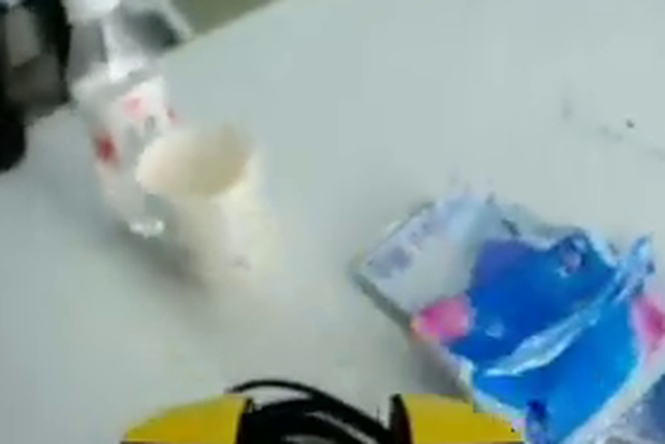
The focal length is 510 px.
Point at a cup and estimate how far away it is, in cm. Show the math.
Position in the image: (198, 171)
Opposite edges: (176, 127), (248, 271)
Size in pixels = sqrt((248 - 176)**2 + (271 - 127)**2) = 161 px
True size ~ 9.6 cm
Depth = focal length * true size / size in pixels = 510 * 9.6 / 161 = 30.4 cm
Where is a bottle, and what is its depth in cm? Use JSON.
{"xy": [118, 92], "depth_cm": 27.7}
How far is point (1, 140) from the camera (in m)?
0.444
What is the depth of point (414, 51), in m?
0.530
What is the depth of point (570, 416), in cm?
18.2
